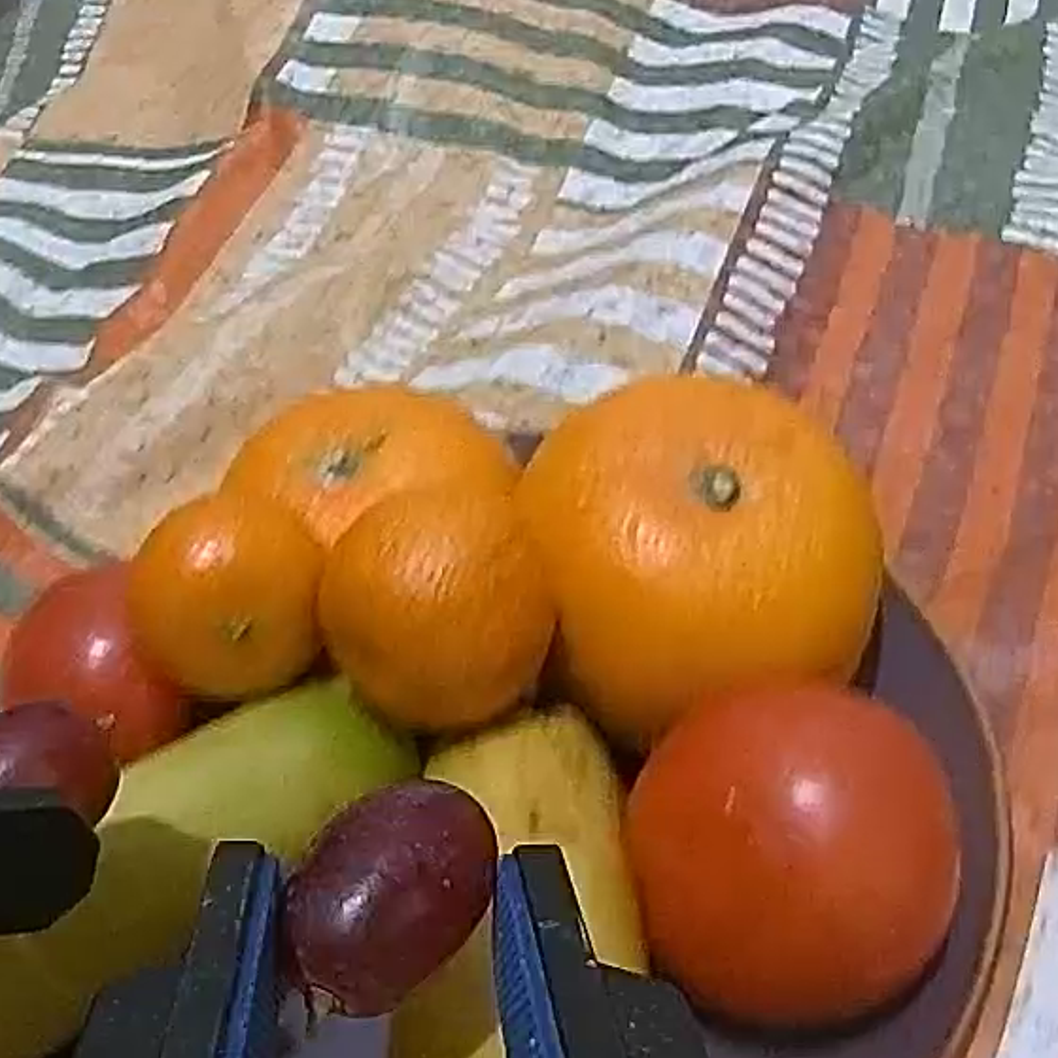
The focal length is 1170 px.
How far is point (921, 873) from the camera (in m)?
0.143
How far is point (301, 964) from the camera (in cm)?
11.2
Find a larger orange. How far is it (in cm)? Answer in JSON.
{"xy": [707, 531], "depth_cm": 17.7}
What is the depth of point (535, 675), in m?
0.178
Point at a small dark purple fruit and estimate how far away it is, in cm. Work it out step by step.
Pixel: (392, 888)
Edges: (309, 987), (467, 797)
Apparent span = √((467 - 309)² + (987 - 797)²) = 247 px
True span ≈ 2.5 cm
Depth = focal length × true span / apparent span = 1170 × 2.5 / 247 = 11.8 cm
